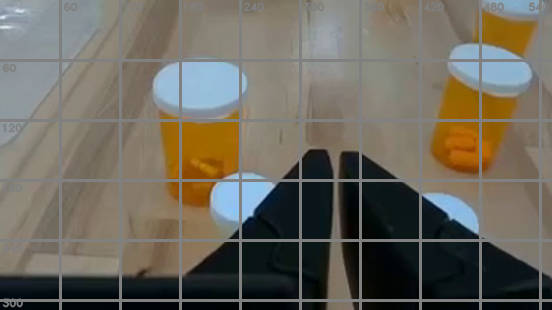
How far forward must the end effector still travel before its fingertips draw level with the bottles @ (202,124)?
135mm
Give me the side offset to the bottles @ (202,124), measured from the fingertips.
55mm left
